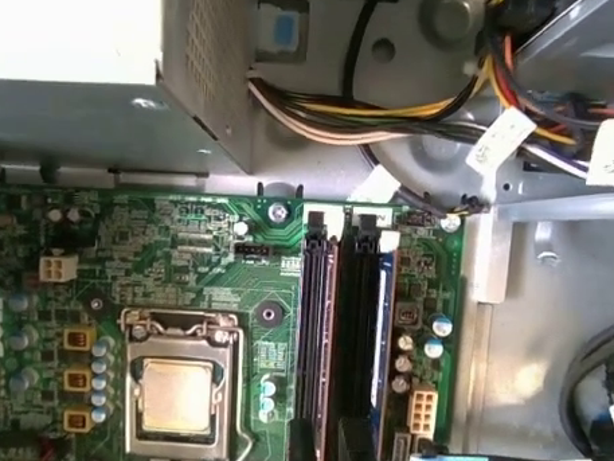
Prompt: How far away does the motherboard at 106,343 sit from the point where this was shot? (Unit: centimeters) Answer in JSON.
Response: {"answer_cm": 22.9}

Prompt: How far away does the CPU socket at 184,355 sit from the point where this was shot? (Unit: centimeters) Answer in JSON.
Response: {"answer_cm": 22.7}

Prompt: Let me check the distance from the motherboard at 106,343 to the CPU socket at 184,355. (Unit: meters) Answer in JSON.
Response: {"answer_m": 0.035}

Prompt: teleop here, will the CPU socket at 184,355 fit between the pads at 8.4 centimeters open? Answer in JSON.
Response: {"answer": true}

